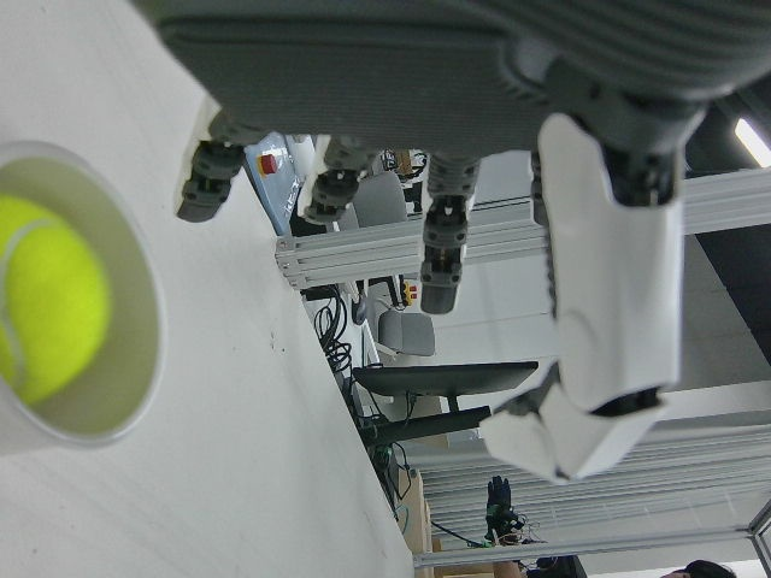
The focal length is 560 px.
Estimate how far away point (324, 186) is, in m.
0.21
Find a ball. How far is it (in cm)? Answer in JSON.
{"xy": [42, 312], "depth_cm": 18.1}
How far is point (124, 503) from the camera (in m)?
0.33
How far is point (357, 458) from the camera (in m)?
1.02
